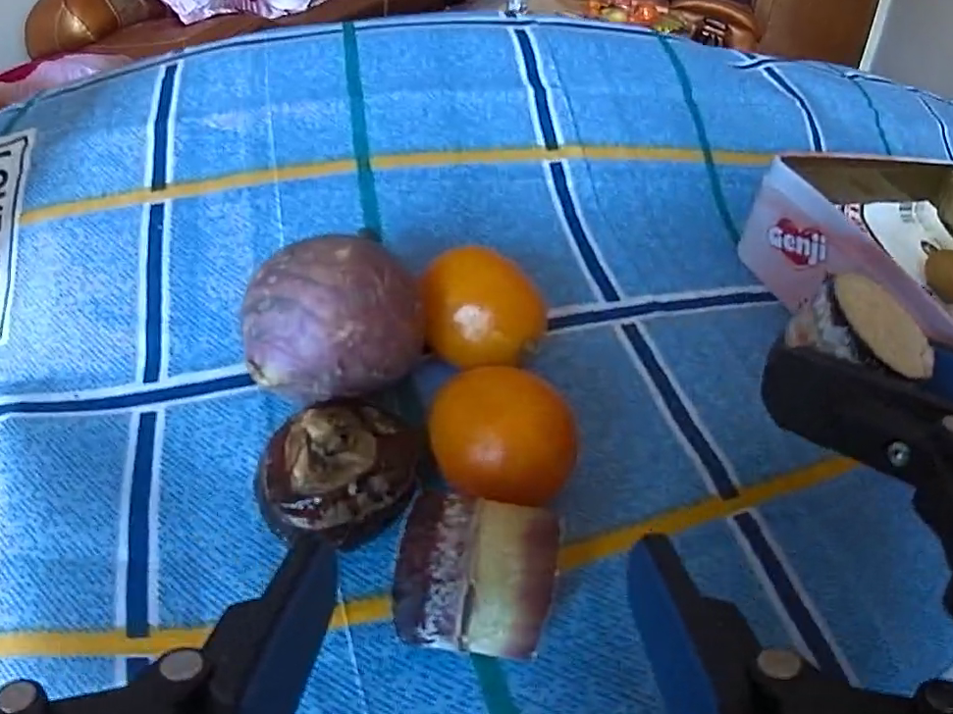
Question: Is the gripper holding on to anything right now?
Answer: No, its fingers are open and it doesn't appear to be holding anything.

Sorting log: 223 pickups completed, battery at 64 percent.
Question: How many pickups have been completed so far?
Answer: 223 pickups have been completed.

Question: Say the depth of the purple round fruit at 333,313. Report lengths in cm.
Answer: 13.3cm

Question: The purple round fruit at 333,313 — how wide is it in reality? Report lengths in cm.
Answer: 4.6cm

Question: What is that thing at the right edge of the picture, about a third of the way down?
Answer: It's an open pink box with the word "Genji" printed on its side.

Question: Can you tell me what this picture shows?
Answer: A robot gripper reaches over a blue checked cloth with a small cluster of round purple, orange and dark brown items and a reddish and cream block, with an open pink box off to the right.

